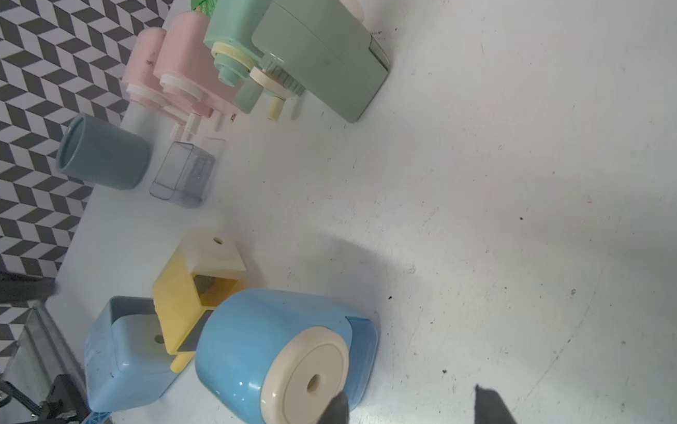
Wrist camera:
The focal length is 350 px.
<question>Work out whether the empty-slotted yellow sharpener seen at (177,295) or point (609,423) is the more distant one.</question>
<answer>the empty-slotted yellow sharpener seen at (177,295)</answer>
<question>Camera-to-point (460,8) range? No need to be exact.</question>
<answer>25 cm</answer>
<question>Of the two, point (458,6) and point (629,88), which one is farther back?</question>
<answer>point (458,6)</answer>
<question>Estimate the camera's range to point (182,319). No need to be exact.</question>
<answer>27 cm</answer>
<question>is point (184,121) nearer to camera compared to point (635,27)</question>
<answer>no</answer>
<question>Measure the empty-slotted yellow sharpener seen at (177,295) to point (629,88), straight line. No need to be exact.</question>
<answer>32 cm</answer>
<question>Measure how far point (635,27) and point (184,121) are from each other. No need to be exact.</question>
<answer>43 cm</answer>
